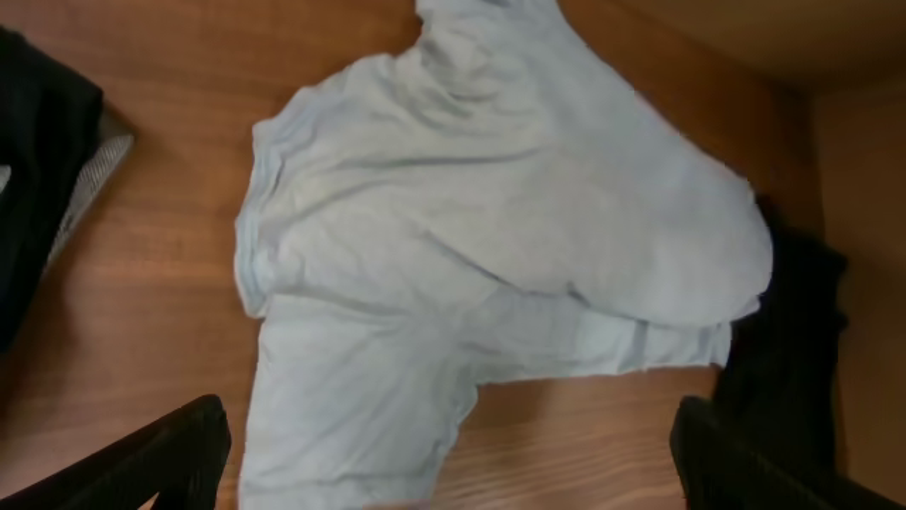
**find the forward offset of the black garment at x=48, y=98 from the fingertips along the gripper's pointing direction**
16.3 cm or so.

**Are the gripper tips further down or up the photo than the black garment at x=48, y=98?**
The gripper tips are further down in the photo.

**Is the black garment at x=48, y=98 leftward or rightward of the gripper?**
The black garment at x=48, y=98? left.

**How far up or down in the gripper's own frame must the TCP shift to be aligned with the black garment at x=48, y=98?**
The gripper should go 4.3 cm up.

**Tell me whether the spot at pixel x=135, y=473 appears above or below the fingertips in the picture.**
In the picture, the spot at pixel x=135, y=473 is below the fingertips.

